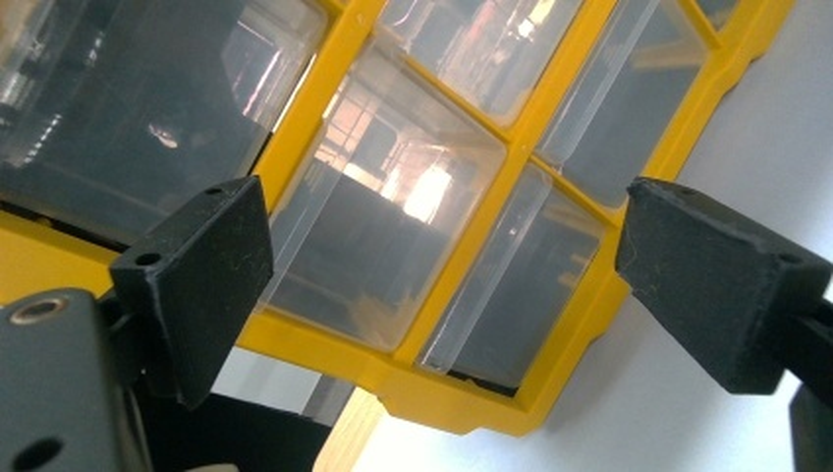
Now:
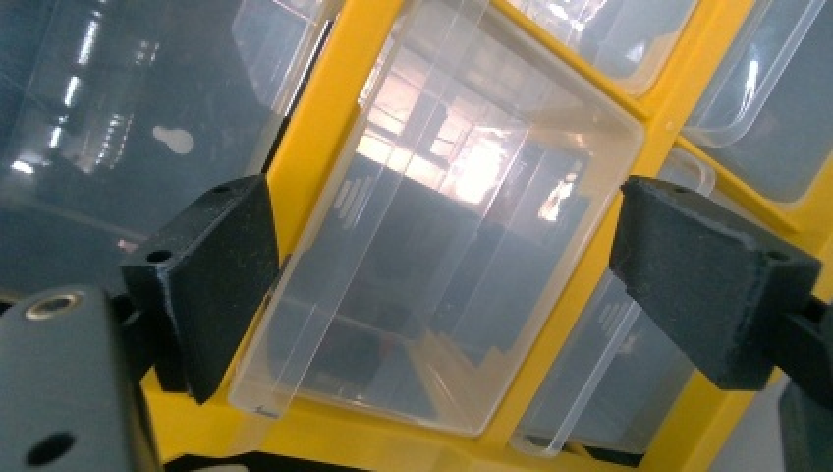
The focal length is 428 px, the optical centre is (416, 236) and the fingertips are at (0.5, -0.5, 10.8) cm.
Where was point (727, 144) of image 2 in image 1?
[561, 162]
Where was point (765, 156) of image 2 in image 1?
[592, 173]
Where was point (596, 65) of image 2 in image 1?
[479, 107]
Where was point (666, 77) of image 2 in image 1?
[523, 117]
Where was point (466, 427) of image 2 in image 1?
[384, 346]
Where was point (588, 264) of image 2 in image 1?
[470, 238]
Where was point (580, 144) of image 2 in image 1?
[472, 157]
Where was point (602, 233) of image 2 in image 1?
[479, 217]
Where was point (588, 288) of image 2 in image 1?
[472, 254]
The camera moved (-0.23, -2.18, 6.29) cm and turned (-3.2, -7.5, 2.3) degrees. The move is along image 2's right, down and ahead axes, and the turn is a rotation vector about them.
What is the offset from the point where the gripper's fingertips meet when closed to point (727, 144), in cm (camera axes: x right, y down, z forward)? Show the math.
Same point in image 1: (561, 162)
Lens distortion: small
Without the rotation = (561, 162) rotated by (3.2, 7.5, -2.3) degrees = (625, 125)
Parallax in x = 625 - 727 = -102 px
Pixels from centre = 625 - 416 = 209 px
Depth = (focal length * move right - pixels from centre * move ahead) / parallax = (428 * (-0.23) - 209 * 6.29) / (-102) = (-98.44 - 1314.61) / (-102) = -1413.05 / (-102) = 13.9 cm
Right of the camera ≈ 10.3 cm
Down from the camera ≈ -3.0 cm
From the fingertips = (right, down, depth) - fingertips = (10.3, -3.0, 13.9) - (0.5, -0.5, 10.8) = (9.8, -2.5, 3.1) cm
Would closing now pinch that exact spot? no
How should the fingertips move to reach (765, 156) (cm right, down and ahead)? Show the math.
Same point in image 1: (592, 173)
Lens distortion: small
Without the rotation = (592, 173) rotated by (3.2, 7.5, -2.3) degrees = (661, 135)
Parallax in x = 661 - 765 = -104 px
Pixels from centre = 661 - 416 = 245 px
Depth = (focal length * move right - pixels from centre * move ahead) / parallax = (428 * (-0.23) - 245 * 6.29) / (-104) = (-98.44 - 1541.05) / (-104) = -1639.49 / (-104) = 15.8 cm
Right of the camera ≈ 13.1 cm
Down from the camera ≈ -3.0 cm
From the fingertips = (right, down, depth) - fingertips = (13.1, -3.0, 15.8) - (0.5, -0.5, 10.8) = (12.6, -2.5, 5.0) cm
Would closing now pinch that exact spot? no
